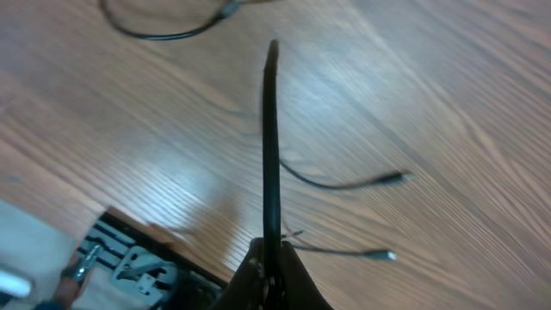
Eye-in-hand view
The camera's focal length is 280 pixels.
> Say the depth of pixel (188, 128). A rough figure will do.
13 in
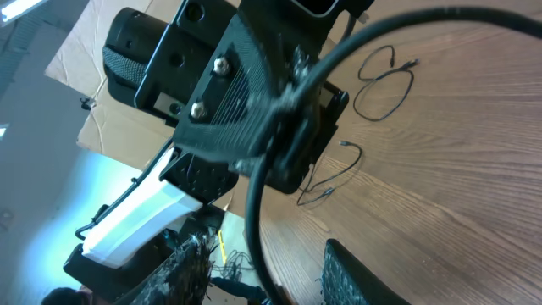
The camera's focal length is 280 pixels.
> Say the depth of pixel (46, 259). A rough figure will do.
143 in
